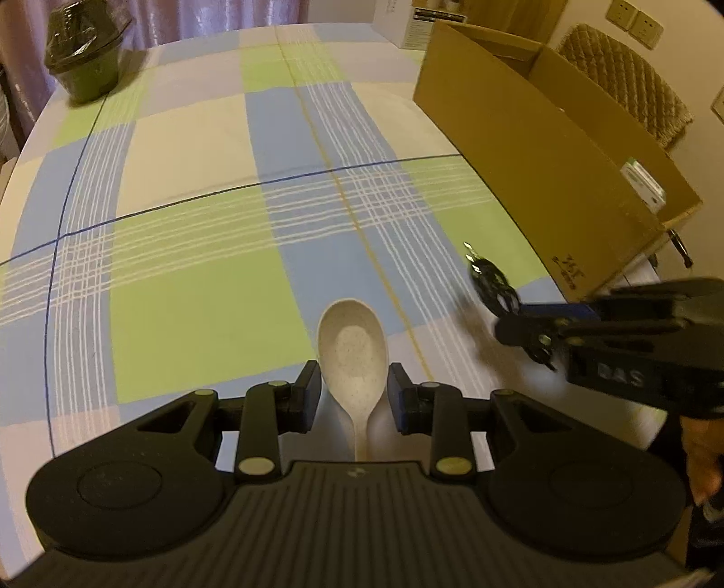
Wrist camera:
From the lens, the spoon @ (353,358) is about 15.8 centimeters away.
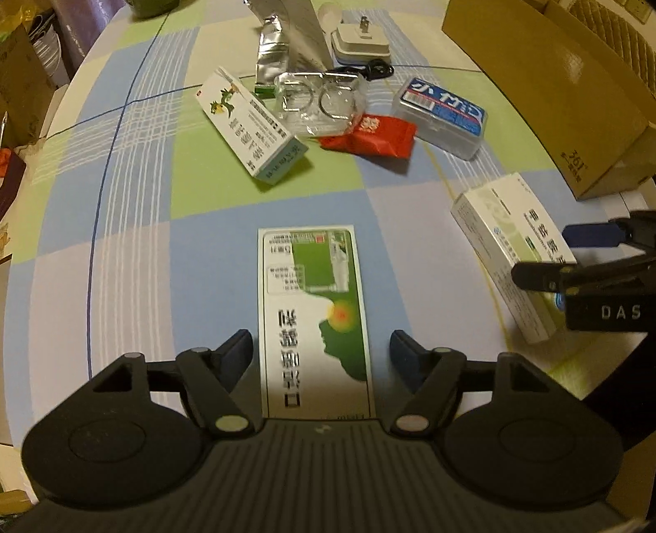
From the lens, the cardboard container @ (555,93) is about 21.8 centimeters away.
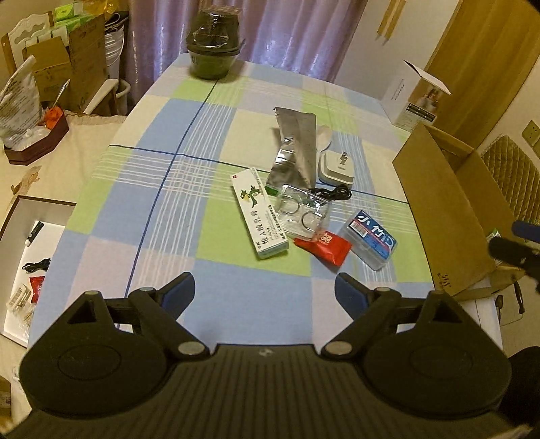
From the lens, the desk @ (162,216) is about 31.4 centimeters away.
